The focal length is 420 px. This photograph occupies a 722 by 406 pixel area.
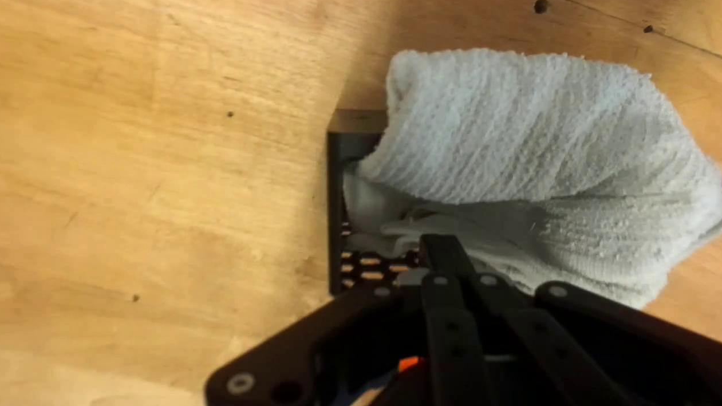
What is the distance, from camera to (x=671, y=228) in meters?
0.156

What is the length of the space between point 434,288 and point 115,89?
10.77 inches

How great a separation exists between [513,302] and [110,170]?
0.983 ft

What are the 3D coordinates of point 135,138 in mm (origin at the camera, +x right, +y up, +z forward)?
(-160, 46, 301)

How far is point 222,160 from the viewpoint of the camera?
0.307m

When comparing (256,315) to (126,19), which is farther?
(256,315)

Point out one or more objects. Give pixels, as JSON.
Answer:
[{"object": "white towel", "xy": [540, 128]}]

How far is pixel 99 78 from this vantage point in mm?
288

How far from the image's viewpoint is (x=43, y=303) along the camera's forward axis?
13.25 inches

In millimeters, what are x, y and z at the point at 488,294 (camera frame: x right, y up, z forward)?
(37, -26, 120)

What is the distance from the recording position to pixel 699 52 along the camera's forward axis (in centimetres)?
29.3

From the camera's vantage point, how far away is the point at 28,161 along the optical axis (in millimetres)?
303

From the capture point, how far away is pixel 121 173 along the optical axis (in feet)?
1.009

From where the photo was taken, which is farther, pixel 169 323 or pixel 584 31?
pixel 169 323

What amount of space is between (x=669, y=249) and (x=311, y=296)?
0.817 ft

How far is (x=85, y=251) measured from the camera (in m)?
0.325

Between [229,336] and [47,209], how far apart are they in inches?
6.59

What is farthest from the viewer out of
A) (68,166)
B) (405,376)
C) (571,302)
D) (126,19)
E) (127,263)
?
(127,263)
